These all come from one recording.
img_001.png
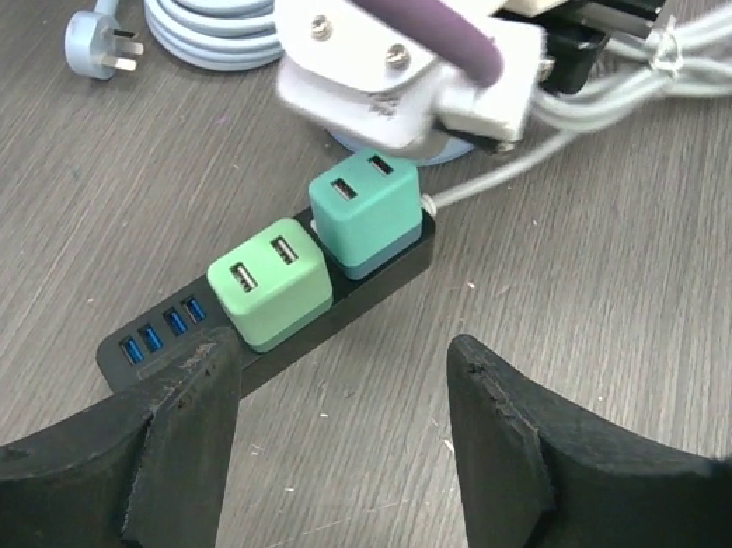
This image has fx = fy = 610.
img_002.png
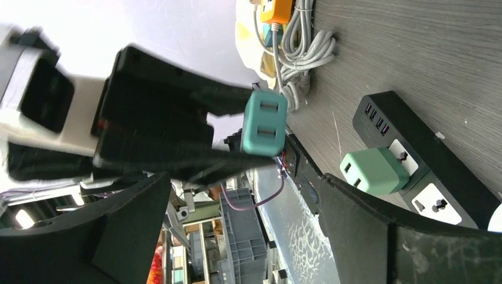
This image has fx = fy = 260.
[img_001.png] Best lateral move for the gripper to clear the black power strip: right.
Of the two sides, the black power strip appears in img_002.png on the right.
